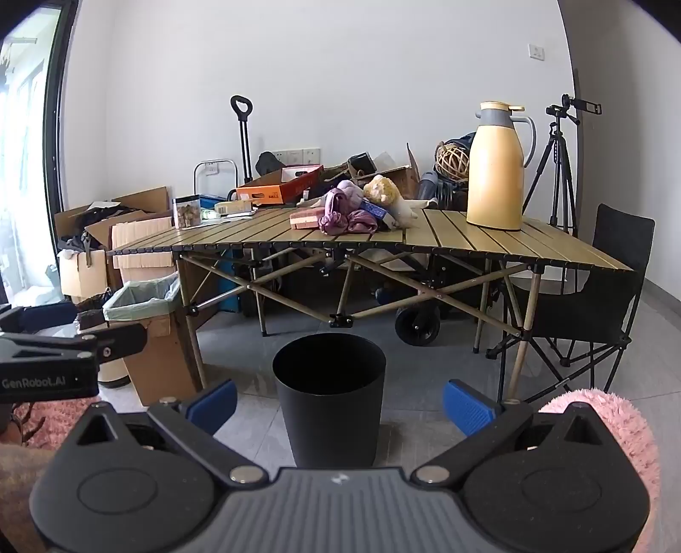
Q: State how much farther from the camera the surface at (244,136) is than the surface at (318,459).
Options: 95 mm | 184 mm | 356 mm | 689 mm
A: 689 mm
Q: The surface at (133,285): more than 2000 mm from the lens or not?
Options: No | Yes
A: No
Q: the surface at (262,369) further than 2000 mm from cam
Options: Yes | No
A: No
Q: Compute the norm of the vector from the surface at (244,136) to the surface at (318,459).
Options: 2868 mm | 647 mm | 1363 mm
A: 1363 mm
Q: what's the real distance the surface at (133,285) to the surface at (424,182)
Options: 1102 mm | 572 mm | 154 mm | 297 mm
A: 1102 mm
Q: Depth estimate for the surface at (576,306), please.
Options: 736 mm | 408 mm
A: 736 mm
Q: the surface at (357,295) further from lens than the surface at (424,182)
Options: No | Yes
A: Yes
